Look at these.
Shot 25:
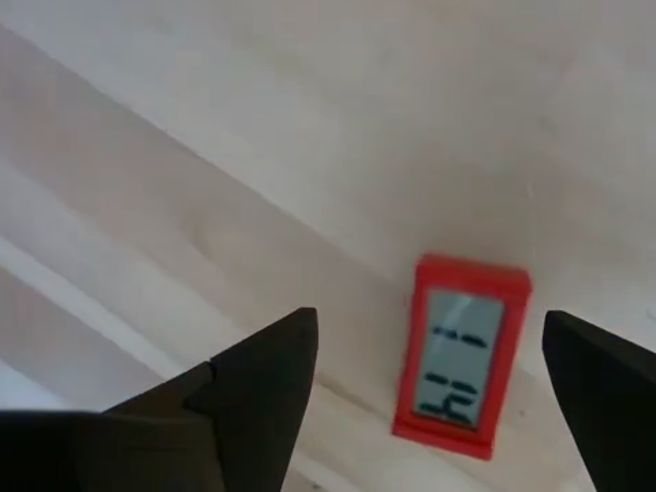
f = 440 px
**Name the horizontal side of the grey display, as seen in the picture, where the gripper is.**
left

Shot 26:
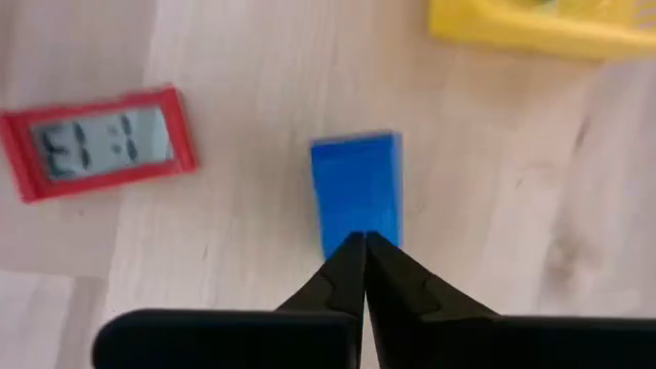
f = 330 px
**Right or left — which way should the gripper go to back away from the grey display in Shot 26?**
right

